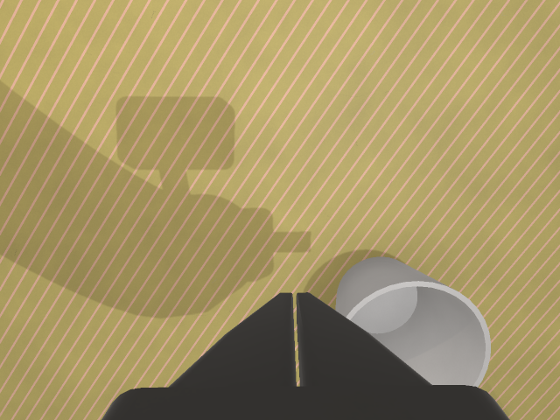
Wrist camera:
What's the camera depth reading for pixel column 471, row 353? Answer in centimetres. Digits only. 23.6
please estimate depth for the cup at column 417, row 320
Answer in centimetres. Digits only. 29.1
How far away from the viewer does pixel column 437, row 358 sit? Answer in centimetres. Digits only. 25.9
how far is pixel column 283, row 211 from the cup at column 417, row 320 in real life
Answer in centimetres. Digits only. 12.5
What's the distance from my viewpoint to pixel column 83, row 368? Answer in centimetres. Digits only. 31.2
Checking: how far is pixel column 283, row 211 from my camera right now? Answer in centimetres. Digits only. 28.5
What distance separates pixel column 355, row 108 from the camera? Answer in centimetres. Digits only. 27.0
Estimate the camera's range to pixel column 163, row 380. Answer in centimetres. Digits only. 31.4
